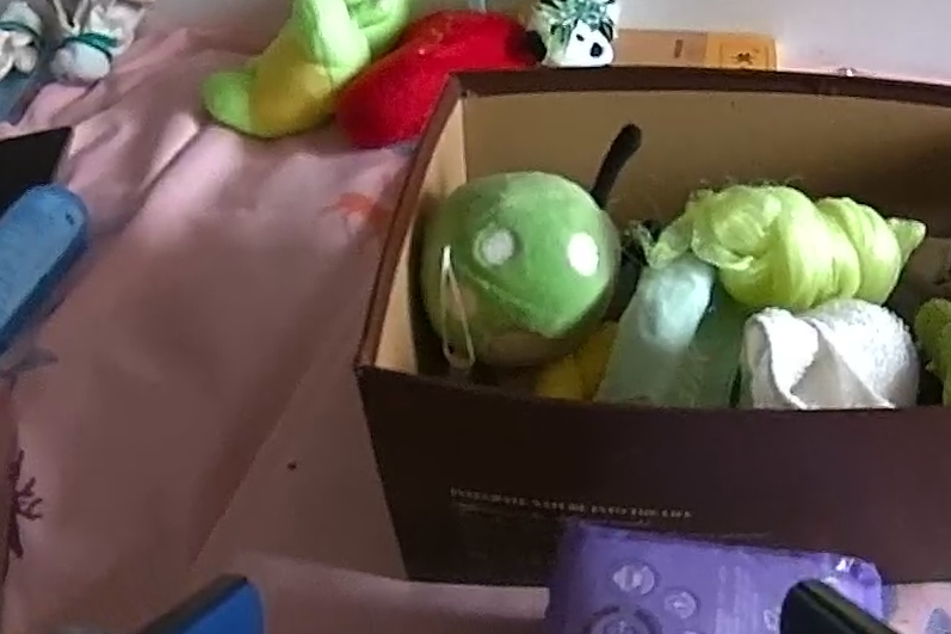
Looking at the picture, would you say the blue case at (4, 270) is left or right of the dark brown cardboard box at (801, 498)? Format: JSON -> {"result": "left"}
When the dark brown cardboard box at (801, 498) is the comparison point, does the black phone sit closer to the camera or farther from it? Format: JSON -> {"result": "farther"}
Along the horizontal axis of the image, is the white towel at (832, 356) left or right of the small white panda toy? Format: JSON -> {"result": "right"}
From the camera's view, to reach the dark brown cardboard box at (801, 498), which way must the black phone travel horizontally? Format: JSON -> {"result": "right"}
